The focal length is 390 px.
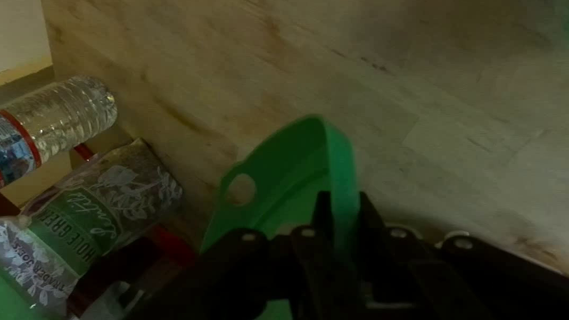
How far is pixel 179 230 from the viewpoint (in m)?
0.489

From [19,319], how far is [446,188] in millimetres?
347

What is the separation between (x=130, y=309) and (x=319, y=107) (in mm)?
253

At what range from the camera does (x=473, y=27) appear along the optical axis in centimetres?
20.5

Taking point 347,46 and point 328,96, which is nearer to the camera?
point 347,46

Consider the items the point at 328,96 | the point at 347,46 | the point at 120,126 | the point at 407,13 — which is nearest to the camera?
the point at 407,13

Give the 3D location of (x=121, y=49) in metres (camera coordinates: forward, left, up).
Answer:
(0.359, 0.151, 0.103)

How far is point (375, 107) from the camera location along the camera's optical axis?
256mm

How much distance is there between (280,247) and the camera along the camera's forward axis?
0.394 ft

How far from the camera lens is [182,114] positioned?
36.3cm

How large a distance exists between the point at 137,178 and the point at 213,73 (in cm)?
15.1

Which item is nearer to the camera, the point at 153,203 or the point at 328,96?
the point at 328,96

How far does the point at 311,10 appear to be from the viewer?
0.244m

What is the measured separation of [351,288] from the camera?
0.304 feet

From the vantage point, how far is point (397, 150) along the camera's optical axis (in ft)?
0.870

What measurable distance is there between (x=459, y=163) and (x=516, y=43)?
7.6 cm

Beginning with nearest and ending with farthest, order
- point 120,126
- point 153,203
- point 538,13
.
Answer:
point 538,13, point 153,203, point 120,126

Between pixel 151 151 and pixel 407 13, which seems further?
pixel 151 151

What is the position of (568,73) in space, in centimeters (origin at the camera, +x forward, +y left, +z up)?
(19.5, -13.5, 4.1)

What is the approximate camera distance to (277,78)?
28.4 centimetres

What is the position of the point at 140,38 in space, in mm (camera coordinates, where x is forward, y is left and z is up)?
(337, 125, 105)

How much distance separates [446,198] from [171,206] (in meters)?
0.285

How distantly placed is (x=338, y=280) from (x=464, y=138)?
175 mm
